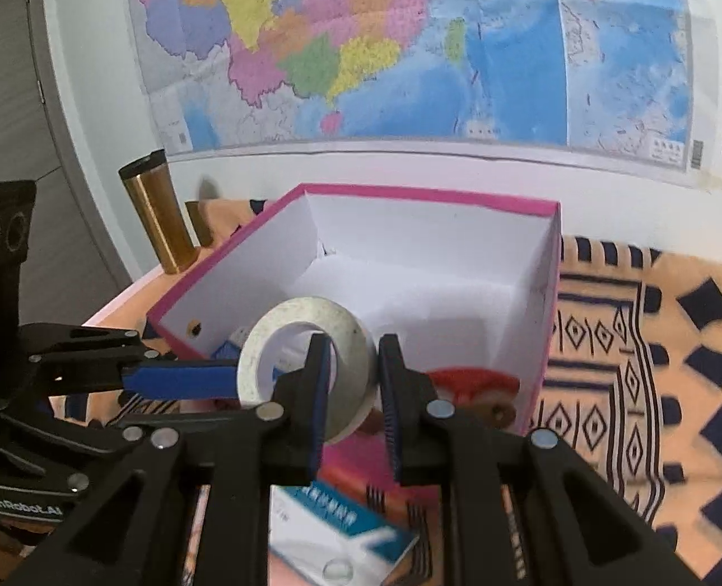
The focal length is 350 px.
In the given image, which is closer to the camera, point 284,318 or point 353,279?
point 284,318

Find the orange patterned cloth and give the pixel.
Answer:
[675, 355]

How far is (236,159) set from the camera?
52.5 cm

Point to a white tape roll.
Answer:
[305,309]

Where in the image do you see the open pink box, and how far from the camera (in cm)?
[423, 197], 32.4 cm

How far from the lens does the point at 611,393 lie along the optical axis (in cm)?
22.5

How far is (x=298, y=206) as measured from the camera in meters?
0.397

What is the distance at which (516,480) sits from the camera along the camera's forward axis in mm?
67

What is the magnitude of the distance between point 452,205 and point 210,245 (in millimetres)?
484

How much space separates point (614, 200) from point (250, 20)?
49.1 centimetres

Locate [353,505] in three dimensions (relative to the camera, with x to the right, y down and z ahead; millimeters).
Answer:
(-4, 141, 197)

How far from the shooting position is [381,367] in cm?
11.2

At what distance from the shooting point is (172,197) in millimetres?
470

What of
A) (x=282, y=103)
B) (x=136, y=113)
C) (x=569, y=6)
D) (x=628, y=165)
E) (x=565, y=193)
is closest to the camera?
(x=569, y=6)

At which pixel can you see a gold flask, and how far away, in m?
[159, 209], 0.456 m

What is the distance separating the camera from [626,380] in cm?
22.9

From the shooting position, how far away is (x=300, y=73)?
360 mm

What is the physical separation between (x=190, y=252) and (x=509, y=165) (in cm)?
49.1

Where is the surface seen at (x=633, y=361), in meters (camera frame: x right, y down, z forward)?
(0.249, 0.071, 0.239)

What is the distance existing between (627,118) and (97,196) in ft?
5.209

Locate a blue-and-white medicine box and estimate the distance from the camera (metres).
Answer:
(339, 540), 0.178 metres

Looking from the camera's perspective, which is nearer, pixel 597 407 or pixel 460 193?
pixel 597 407
